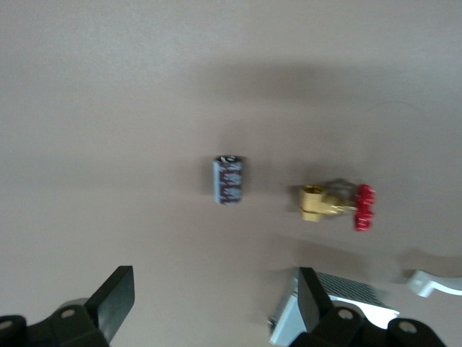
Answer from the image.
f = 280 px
Which would a vertical shutter slit moving right-to-left across the frame expose last, the brass fitting or the electrolytic capacitor? the electrolytic capacitor
Suppose a light puff of air blows the electrolytic capacitor slightly toward the camera's right. Do the electrolytic capacitor and the brass fitting end up closer together or further apart? closer together
The red-handled valve would end up on which side, left or right, if the picture were turned through 180°? left
Suppose I mirror this picture across its vertical axis. Would the red-handled valve then appear on the right or left? left
